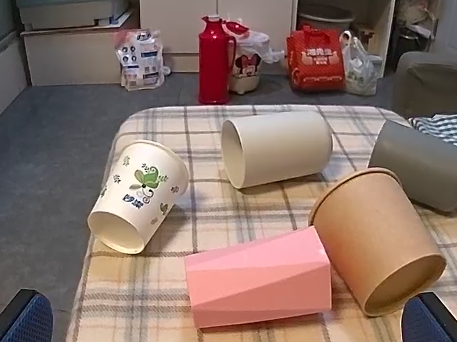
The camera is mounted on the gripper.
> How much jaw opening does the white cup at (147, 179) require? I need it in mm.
roughly 60 mm
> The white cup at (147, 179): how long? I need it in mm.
roughly 100 mm
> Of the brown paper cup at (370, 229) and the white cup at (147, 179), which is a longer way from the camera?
the white cup
